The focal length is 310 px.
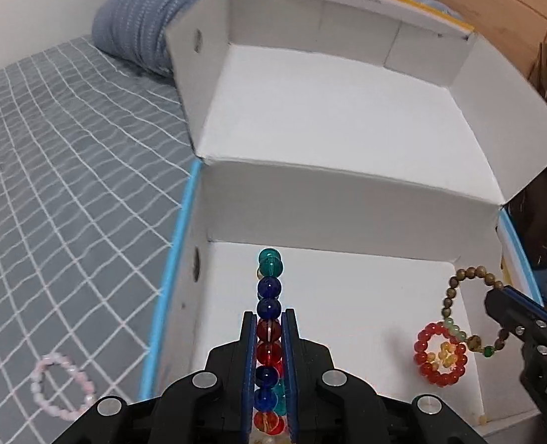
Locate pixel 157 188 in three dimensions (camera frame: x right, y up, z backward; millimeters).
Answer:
(-159, 48, -401)

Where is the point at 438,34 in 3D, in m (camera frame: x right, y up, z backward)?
(0.232, 0.271, -0.328)

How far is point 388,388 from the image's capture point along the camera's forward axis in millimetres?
256

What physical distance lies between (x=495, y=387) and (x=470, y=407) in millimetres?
37

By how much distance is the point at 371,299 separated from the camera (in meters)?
0.321

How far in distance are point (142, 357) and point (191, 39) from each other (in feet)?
0.904

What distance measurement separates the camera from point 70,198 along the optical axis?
380 mm

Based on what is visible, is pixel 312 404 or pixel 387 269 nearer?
pixel 312 404

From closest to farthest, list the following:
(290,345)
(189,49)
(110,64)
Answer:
(290,345), (189,49), (110,64)

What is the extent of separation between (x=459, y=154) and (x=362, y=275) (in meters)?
0.189

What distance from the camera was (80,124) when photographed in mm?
518

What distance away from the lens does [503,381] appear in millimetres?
226

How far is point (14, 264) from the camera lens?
288mm

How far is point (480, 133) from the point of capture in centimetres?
32.9

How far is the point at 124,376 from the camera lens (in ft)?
0.753

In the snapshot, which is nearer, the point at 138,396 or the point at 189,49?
the point at 189,49

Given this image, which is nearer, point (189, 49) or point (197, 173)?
point (189, 49)

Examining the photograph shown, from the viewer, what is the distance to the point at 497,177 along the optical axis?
0.977 ft

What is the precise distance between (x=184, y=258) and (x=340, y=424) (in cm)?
17.2

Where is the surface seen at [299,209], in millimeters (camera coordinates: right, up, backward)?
(26, 12, -304)

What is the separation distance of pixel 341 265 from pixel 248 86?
0.228 m

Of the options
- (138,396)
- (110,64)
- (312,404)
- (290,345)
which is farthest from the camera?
(110,64)

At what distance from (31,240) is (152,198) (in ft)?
0.608
